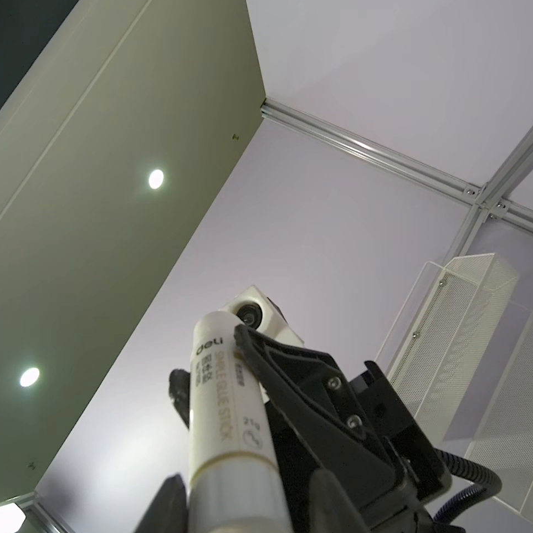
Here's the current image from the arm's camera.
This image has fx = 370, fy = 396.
<question>Measure the gap from the fingertips to the cap at (x=237, y=531). Report lengths in cm.</question>
<answer>The fingertips are 1.3 cm from the cap at (x=237, y=531).</answer>
<question>The glue stick at (x=226, y=417) sideways from the fingers: how far, in cm?</question>
<answer>0.6 cm left to line up with the glue stick at (x=226, y=417).</answer>
<question>How far in front of the tool tip does the glue stick at (x=226, y=417) sit along the gripper's axis, ignoring sideways offset, in cm?</question>
<answer>The glue stick at (x=226, y=417): 1.6 cm.</answer>
